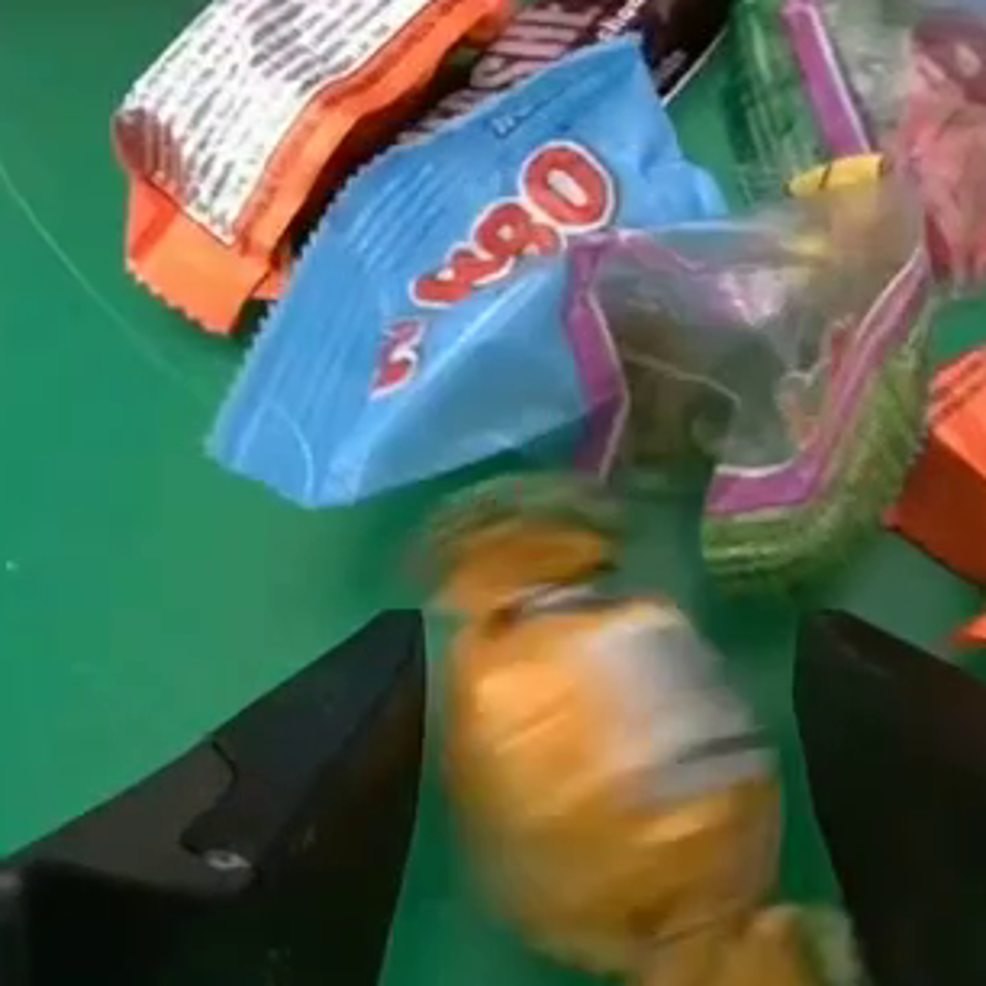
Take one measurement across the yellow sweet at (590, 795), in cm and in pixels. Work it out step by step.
Real span ~ 3.2 cm
Edges: (464, 848), (758, 726)
Apparent span = sqrt((758 - 464)**2 + (848 - 726)**2) = 318 px
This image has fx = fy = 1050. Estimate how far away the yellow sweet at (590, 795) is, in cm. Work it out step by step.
Depth = focal length * real span / apparent span = 1050 * 3.2 / 318 = 10.6 cm
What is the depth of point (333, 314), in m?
0.114
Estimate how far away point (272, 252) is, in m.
0.138
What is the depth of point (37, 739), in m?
0.122
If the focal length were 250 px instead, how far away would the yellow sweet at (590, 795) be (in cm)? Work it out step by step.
Depth = focal length * real span / apparent span = 250 * 3.2 / 318 = 2.5 cm
